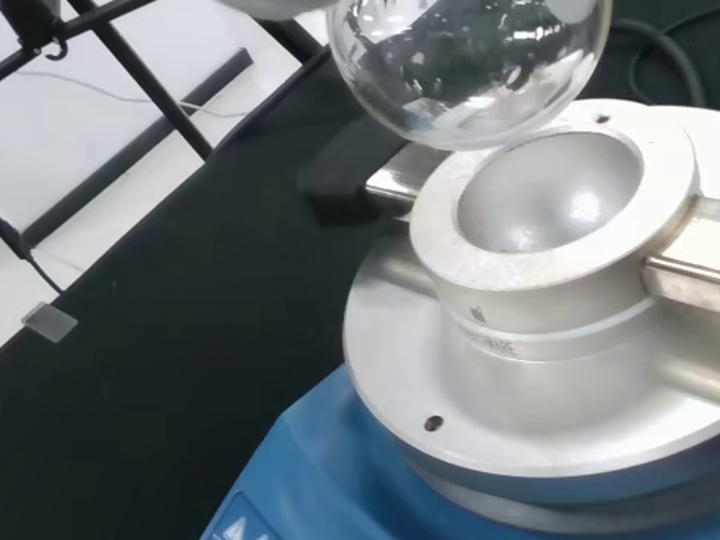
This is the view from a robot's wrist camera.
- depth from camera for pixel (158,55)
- Relative to the camera, pixel (158,55) sits at a depth of 7.6 ft.
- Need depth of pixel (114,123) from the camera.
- From the lens, pixel (114,123) is about 7.6 ft away.
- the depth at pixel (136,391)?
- The image puts pixel (136,391) at a depth of 1.5 ft.
